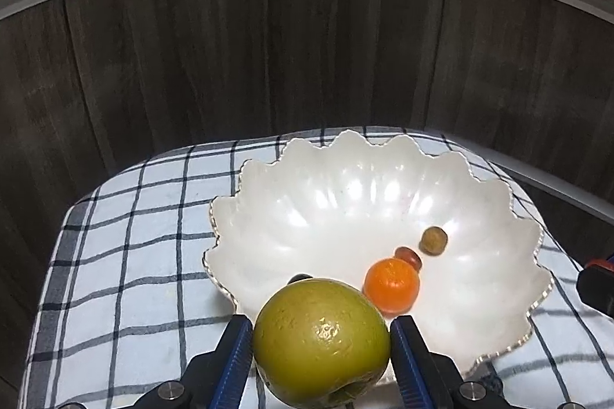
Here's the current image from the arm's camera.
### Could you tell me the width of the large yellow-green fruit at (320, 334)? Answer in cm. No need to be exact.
4 cm

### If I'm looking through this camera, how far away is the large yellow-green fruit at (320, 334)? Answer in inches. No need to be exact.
4 in

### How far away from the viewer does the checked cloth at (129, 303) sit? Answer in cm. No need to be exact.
28 cm

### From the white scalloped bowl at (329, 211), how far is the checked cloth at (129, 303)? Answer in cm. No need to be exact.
22 cm

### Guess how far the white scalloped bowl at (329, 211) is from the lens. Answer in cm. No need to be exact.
37 cm

